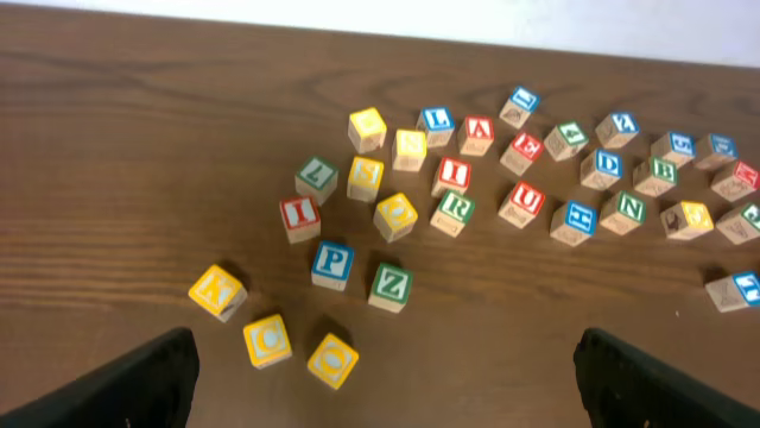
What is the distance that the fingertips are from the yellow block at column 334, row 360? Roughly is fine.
8 in.
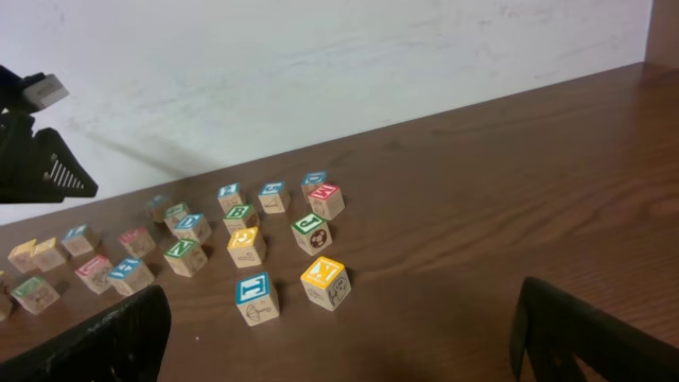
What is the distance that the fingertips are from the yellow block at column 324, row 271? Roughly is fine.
8 in.
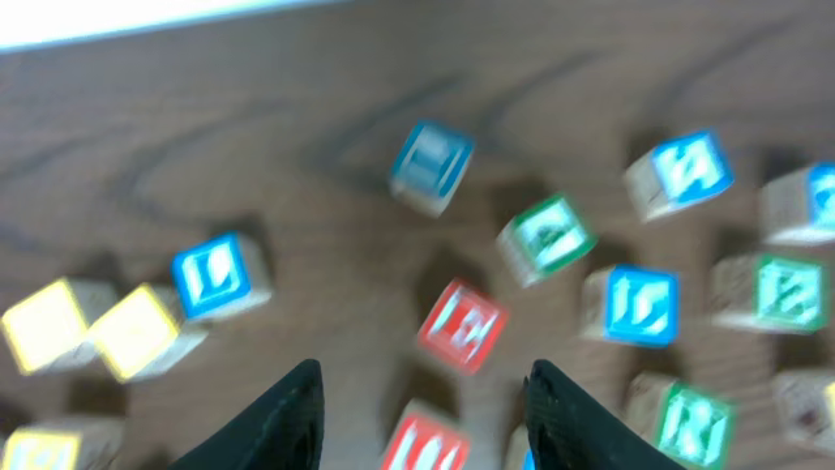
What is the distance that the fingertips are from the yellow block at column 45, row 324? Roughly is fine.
8 in.
